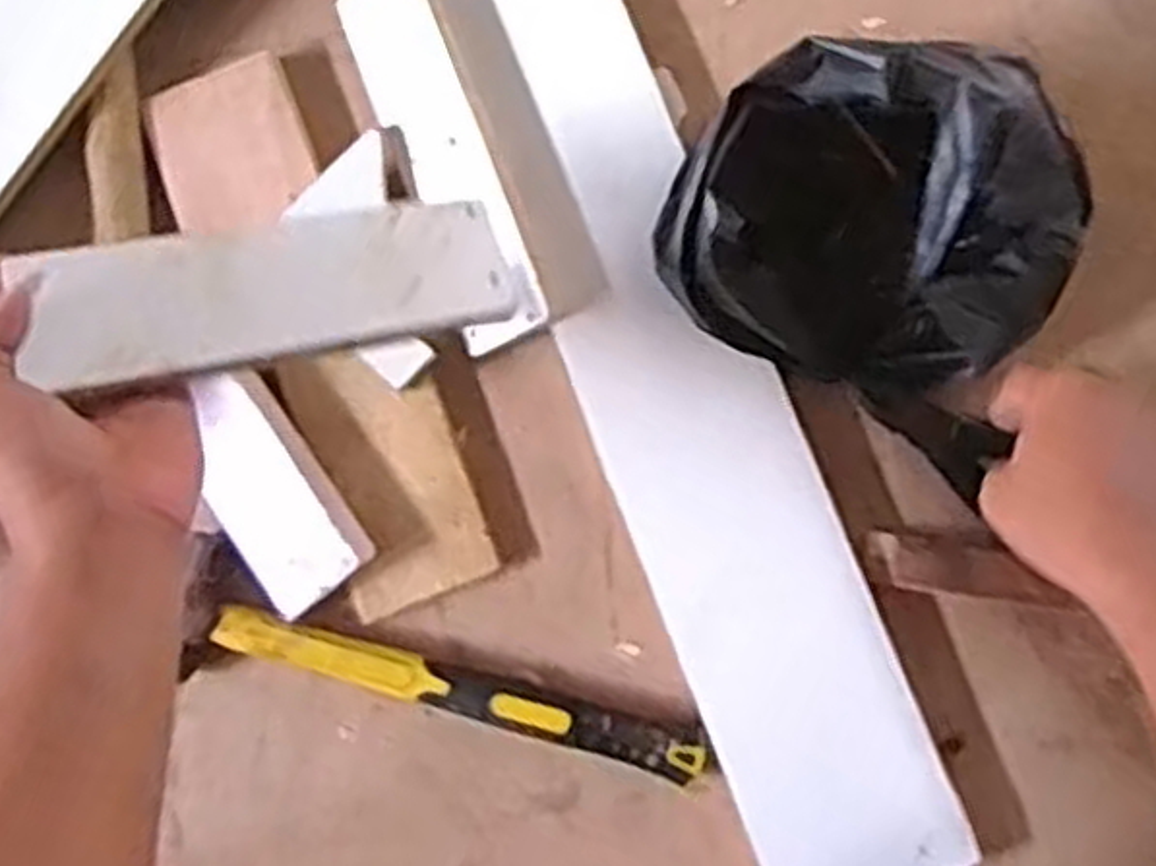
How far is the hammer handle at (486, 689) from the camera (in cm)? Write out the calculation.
Endpoints: (211, 620), (715, 768)
True size ≈ 26.9 cm
Size in pixels = sqrt((715 - 211)^2 + (768 - 620)^2) = 525 px
Focal length ≈ 1340 px
Distance = focal length * true size / size in pixels = 1340 * 26.9 / 525 = 68.7 cm
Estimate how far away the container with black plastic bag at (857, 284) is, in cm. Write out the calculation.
Endpoints: (660, 209), (1013, 446)
True size ≈ 20.5 cm
Size in pixels = sqrt((1013 - 660)^2 + (446 - 209)^2) = 425 px
Distance = focal length * true size / size in pixels = 1340 * 20.5 / 425 = 64.6 cm
